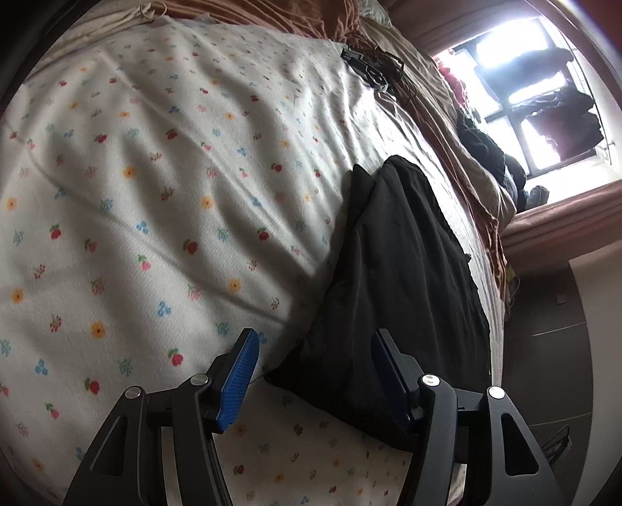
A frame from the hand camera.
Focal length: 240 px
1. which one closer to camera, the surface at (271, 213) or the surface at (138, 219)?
the surface at (138, 219)
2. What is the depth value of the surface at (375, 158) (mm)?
291 millimeters
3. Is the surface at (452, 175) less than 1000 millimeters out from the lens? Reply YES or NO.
YES
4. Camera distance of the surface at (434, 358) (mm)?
177 millimeters
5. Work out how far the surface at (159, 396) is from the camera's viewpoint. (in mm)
64 millimeters
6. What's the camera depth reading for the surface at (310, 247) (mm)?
152 millimeters
